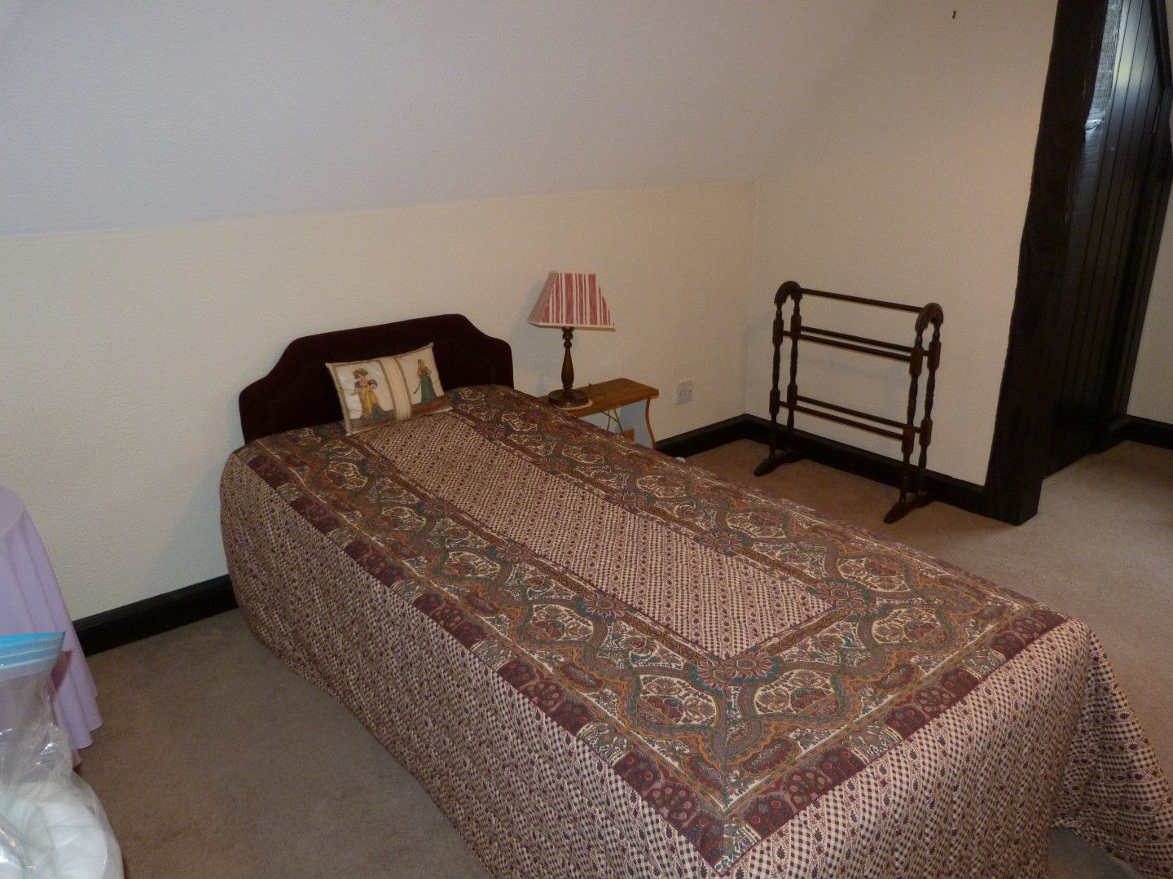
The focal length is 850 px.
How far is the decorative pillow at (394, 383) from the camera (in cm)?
253.8
